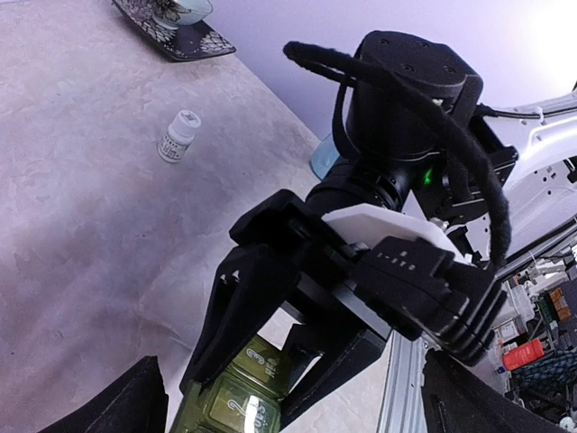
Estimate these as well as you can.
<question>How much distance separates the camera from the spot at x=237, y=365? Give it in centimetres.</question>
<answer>about 13.6 centimetres</answer>
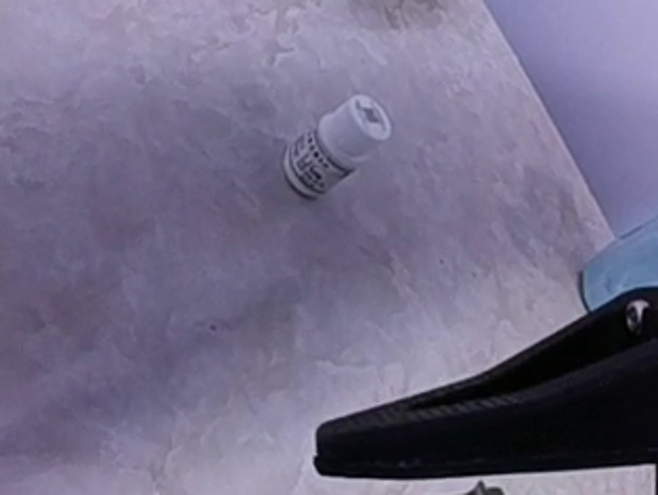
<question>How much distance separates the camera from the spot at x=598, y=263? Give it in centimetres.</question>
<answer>about 51.5 centimetres</answer>
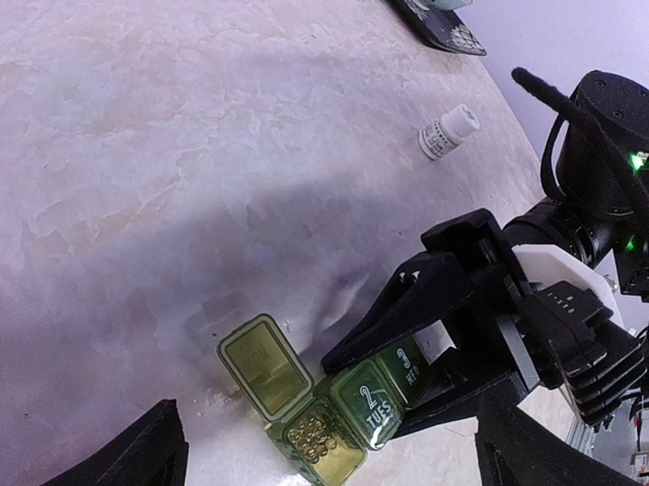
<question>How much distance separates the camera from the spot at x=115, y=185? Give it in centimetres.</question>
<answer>about 14.3 centimetres</answer>
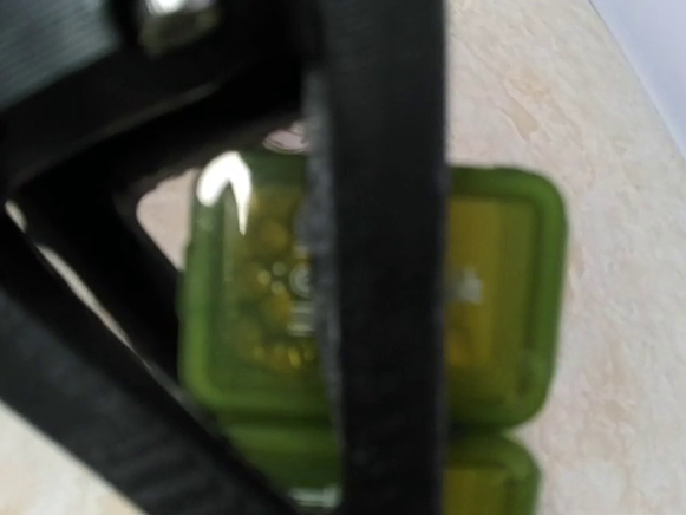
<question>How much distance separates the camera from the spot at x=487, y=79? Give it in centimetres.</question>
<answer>about 41.8 centimetres</answer>
